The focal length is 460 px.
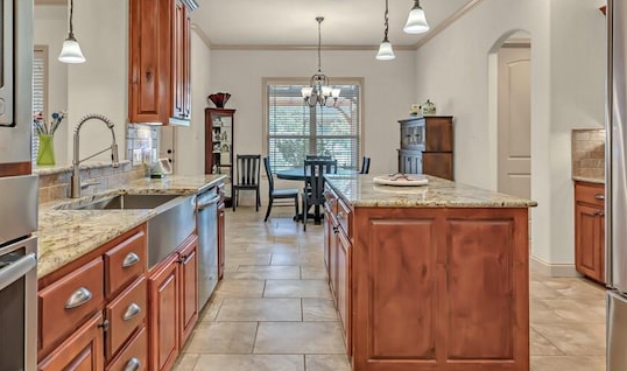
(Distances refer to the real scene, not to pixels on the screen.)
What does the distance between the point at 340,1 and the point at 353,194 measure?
4.06 m

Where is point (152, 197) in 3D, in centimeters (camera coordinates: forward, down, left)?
(282, 8, 100)

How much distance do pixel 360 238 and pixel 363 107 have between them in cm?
634

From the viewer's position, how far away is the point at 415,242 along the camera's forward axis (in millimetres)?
2242

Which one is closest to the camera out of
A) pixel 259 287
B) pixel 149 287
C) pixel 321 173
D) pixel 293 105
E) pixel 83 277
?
pixel 83 277

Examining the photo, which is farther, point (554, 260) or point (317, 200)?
point (317, 200)

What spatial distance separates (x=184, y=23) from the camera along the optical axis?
3.70 m

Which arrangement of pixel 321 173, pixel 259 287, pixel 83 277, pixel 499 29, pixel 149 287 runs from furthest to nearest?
pixel 321 173 > pixel 499 29 > pixel 259 287 > pixel 149 287 > pixel 83 277

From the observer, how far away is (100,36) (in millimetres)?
3206

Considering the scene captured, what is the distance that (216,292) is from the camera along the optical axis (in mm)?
3566

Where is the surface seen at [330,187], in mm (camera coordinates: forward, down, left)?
(3268, 11, -118)

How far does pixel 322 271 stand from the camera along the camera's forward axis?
4189mm

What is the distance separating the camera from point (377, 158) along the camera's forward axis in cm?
843

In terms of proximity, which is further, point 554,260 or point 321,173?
point 321,173

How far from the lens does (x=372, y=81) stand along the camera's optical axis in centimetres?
832

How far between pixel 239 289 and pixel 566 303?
2410mm

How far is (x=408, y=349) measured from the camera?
227 cm

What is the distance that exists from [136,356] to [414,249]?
51.4 inches

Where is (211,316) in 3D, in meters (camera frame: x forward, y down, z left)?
(3.05, 0.87, 0.68)

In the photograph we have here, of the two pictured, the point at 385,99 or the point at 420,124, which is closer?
the point at 420,124

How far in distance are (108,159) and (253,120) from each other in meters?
5.10

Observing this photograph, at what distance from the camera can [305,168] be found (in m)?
6.38

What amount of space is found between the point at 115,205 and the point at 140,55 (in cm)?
118
